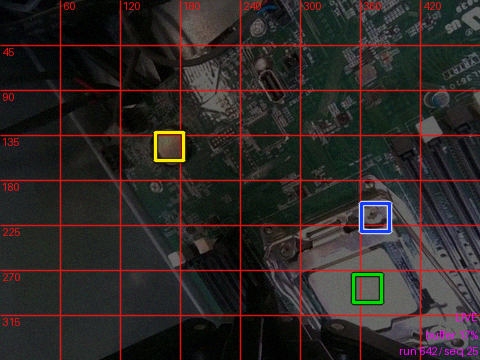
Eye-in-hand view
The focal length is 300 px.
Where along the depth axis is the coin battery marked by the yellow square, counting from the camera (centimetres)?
16.0 centimetres
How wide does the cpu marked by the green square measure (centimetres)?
4.3 centimetres
